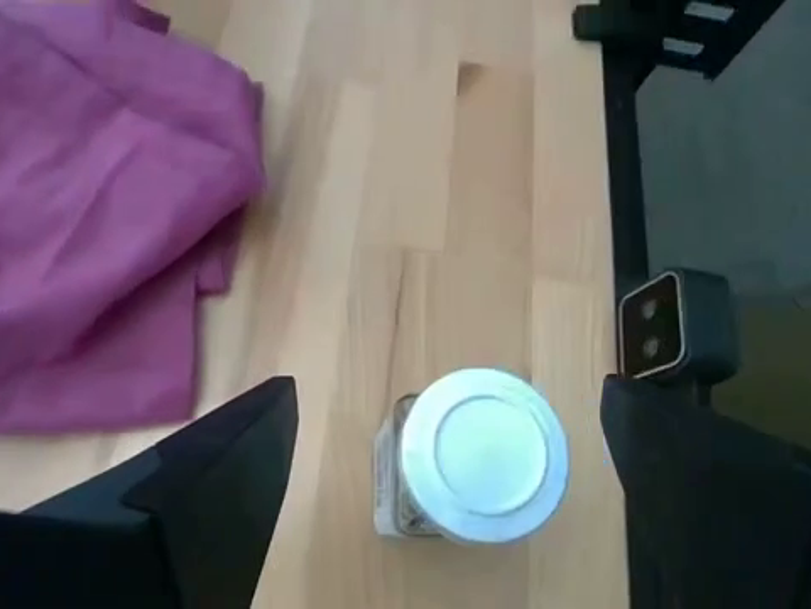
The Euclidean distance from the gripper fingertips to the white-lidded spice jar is 39 millimetres.
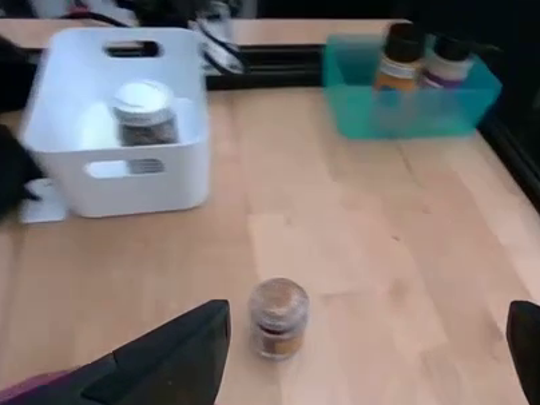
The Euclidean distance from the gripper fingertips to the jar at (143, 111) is 287 millimetres.
